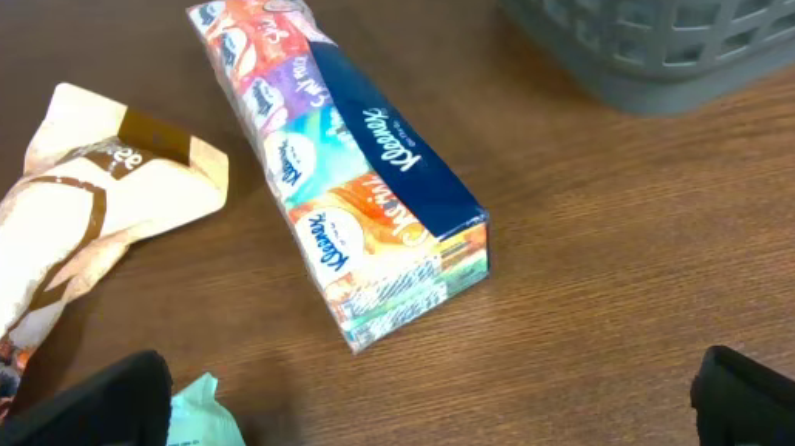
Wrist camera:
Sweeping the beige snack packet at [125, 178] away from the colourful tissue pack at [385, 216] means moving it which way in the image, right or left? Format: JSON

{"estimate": "left"}

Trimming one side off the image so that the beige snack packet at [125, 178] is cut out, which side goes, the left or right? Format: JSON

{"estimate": "left"}

